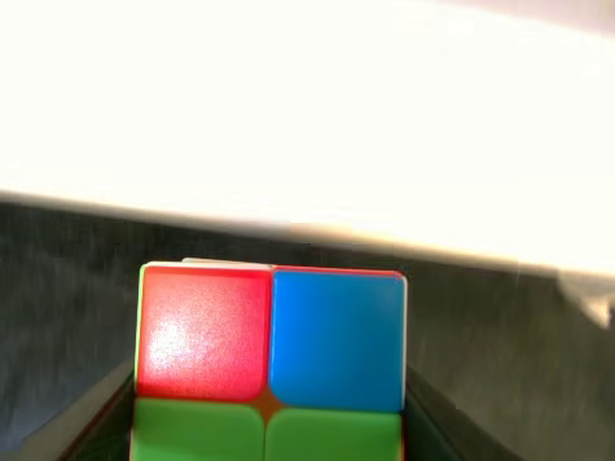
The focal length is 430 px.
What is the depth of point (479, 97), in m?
0.244
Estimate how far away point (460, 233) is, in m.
0.214
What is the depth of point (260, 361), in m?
0.077
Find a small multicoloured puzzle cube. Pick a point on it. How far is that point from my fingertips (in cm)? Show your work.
Where the fingertips would meet: pixel (268, 362), depth ≈ 9.9 cm
Small multicoloured puzzle cube: pixel (271, 372), depth ≈ 7.6 cm
Ahead = object depth − fingertip depth = 7.6 − 9.9 = -2.3 cm
Right of the fingertips ≈ 0.0 cm
Down from the fingertips ≈ -0.5 cm
Total distance = √(ahead² + right² + down²) = √((-2.3)² + 0.0² + (-0.5)²) = 2.4 cm
